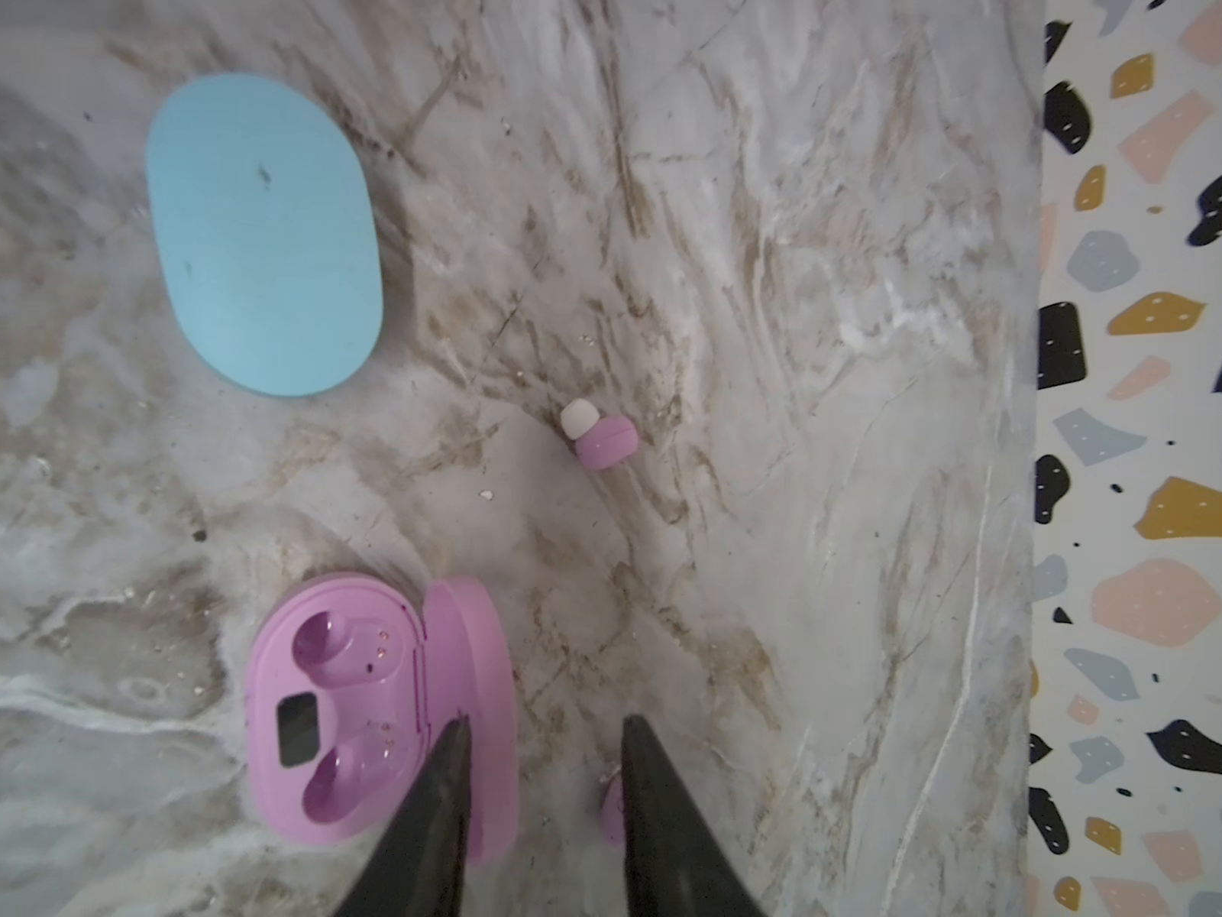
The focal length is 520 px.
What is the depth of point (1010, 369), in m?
0.347
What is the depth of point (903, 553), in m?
0.286
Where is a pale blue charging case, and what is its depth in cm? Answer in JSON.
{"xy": [256, 183], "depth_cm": 10.1}
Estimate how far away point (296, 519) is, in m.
0.131
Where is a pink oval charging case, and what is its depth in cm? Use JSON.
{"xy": [363, 673], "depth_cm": 12.7}
